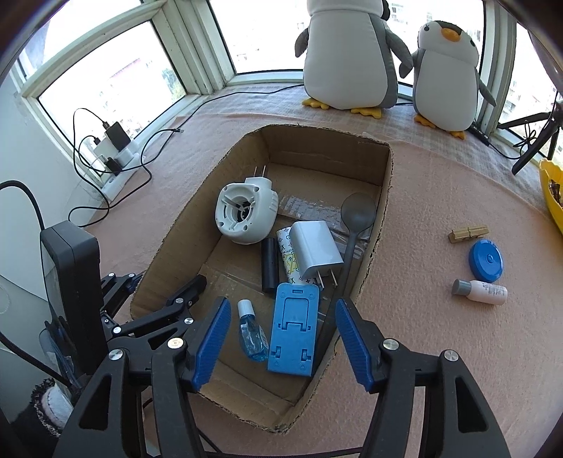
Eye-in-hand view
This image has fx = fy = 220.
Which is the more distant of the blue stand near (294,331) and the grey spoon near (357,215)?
That's the grey spoon.

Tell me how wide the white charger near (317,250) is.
roughly 3.7 centimetres

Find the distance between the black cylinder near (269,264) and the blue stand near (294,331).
Straight line: 6.5 centimetres.

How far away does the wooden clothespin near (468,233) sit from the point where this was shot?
Its depth is about 17.3 centimetres.

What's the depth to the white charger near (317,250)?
Close to 17.7 centimetres.

